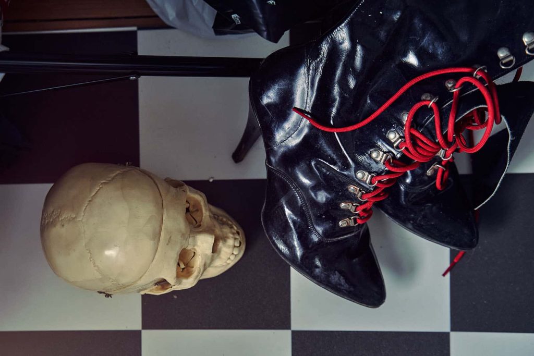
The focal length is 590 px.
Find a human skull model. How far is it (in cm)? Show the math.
Pixel: (135, 232)
Opposite edges: (42, 218), (244, 248)
Size in the image = √((244 − 42)² + (248 − 218)²) = 204 px
True size ≈ 20.0 cm
Depth = focal length × true size / size in the image = 590 × 20.0 / 204 = 57.8 cm
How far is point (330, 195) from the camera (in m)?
0.63
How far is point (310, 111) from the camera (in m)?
0.60
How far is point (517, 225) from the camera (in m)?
0.77
